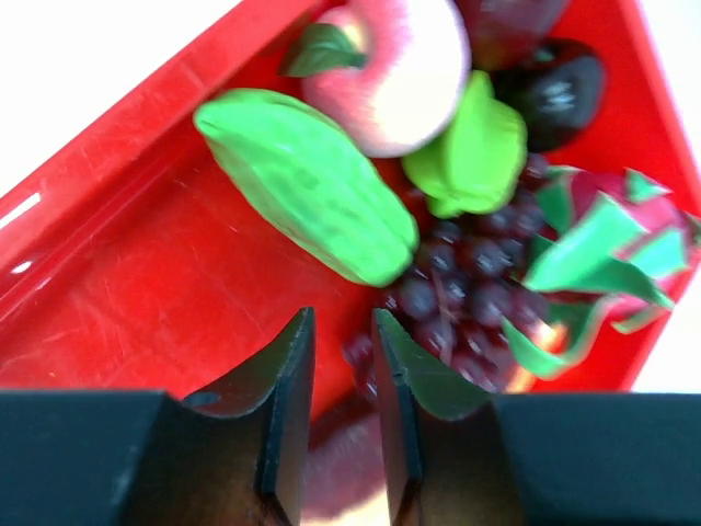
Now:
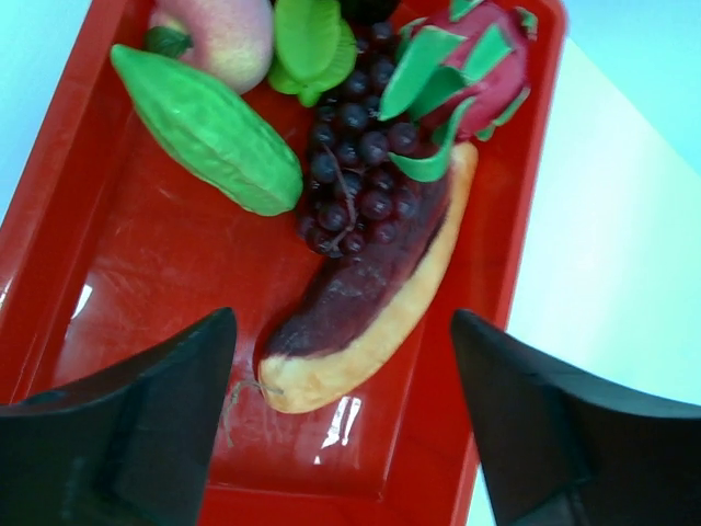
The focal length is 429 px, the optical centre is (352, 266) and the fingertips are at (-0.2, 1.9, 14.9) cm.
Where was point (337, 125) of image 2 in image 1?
[463, 257]
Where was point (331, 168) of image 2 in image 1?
[427, 305]
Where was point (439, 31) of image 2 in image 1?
[619, 208]
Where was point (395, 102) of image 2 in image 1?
[554, 275]
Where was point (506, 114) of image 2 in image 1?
[630, 324]
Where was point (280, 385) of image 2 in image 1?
out of view
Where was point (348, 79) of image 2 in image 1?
[499, 211]
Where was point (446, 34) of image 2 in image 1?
[626, 216]
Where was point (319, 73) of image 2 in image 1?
[477, 193]
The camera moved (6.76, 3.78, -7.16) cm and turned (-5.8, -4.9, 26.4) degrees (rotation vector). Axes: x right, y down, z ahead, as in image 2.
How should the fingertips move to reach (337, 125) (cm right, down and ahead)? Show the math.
In image 1: (463, 257)
Lens distortion: small
Without the rotation = (463, 257) rotated by (5.8, 4.9, -26.4) degrees = (477, 155)
Shift in x = 477 - 337 = 140 px
Pixels from centre = 477 - 352 = 125 px
Depth = (focal length * move right - pixels from centre * move ahead) / shift = (429 * 6.76 - 125 * (-7.16)) / 140 = (2900.04 - (-895)) / 140 = 3795.04 / 140 = 27.1 cm
Right of the camera = (x - centre x) * depth / focal length = (337 - 352) * 27.1 / 429 = -0.9 cm
Down from the camera = (y - centre y) * depth / focal length = (125 - 266) * 27.1 / 429 = -8.9 cm
From the fingertips = (right, down, depth) - fingertips = (-0.9, -8.9, 27.1) - (-0.2, 1.9, 14.9) = (-0.7, -10.8, 12.2) cm
Between the fingers? no
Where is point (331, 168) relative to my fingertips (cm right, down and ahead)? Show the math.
In image 1: (427, 305)
Lens distortion: small
Without the rotation = (427, 305) rotated by (5.8, 4.9, -26.4) degrees = (464, 217)
Shift in x = 464 - 331 = 133 px
Pixels from centre = 464 - 352 = 112 px
Depth = (focal length * move right - pixels from centre * move ahead) / shift = (429 * 6.76 - 112 * (-7.16)) / 133 = (2900.04 - (-801.92)) / 133 = 3701.96 / 133 = 27.8 cm
Right of the camera = (x - centre x) * depth / focal length = (331 - 352) * 27.8 / 429 = -1.4 cm
Down from the camera = (y - centre y) * depth / focal length = (168 - 266) * 27.8 / 429 = -6.4 cm
From the fingertips = (right, down, depth) - fingertips = (-1.4, -6.4, 27.8) - (-0.2, 1.9, 14.9) = (-1.2, -8.3, 12.9) cm
Between the fingers? no
